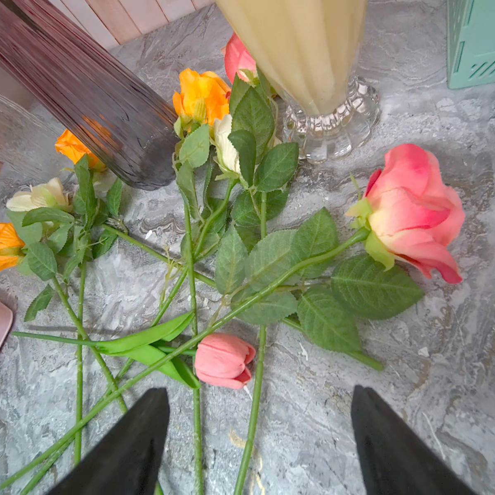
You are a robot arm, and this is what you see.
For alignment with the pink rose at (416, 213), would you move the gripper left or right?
right
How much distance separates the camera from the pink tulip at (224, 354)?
around 0.209 m
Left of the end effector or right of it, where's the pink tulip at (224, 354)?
left
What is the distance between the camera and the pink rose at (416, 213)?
around 0.164 m
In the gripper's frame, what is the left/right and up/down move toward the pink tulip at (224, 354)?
0.030 m to the left, 0.075 m down
